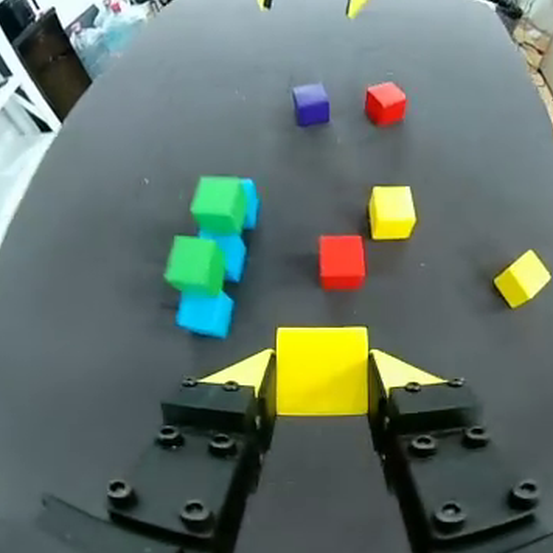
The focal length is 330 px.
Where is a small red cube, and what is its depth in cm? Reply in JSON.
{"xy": [342, 253], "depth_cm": 23.2}
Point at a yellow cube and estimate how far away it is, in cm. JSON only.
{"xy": [322, 362], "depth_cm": 10.4}
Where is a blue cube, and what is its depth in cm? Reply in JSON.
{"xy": [204, 316], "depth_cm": 21.1}
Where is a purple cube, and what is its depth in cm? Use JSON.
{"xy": [311, 98], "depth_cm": 30.6}
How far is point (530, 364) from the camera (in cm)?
21.4
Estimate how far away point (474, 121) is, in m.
0.333
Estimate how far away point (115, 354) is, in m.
0.227
